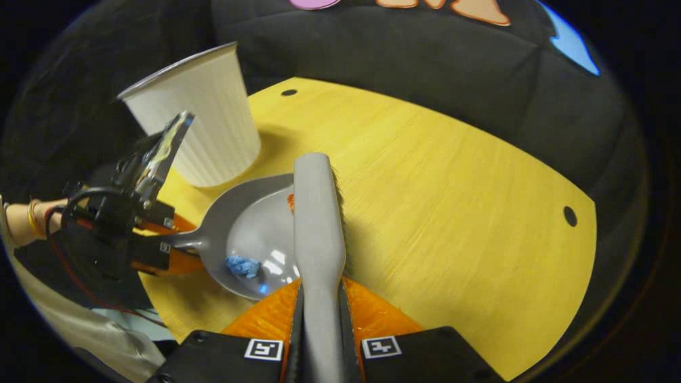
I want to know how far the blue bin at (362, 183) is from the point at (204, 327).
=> No blue bin in view, so I can't say.
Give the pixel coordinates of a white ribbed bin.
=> (204, 121)
